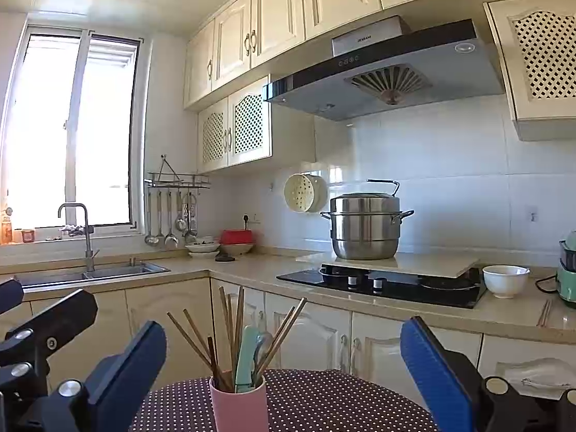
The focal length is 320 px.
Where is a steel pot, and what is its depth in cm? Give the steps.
Position in the image: (366, 221)
Edges: (332, 242), (399, 208)
Apparent size = √((399 - 332)² + (242 - 208)²) = 75 px
True size ≈ 28.2 cm
Distance from the camera = focal length · true size / apparent size = 320 · 28.2 / 75 = 120.3 cm
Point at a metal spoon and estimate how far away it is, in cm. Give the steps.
Position in the image: (171, 242)
Edges: (171, 191), (171, 249)
Apparent size = 249 - 191 = 58 px
True size ≈ 36.3 cm
Distance from the camera = focal length · true size / apparent size = 320 · 36.3 / 58 = 200.3 cm
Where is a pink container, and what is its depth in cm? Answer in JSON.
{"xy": [242, 425], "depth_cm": 38.2}
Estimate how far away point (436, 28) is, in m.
0.693
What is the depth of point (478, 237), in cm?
110.4
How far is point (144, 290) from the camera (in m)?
1.267
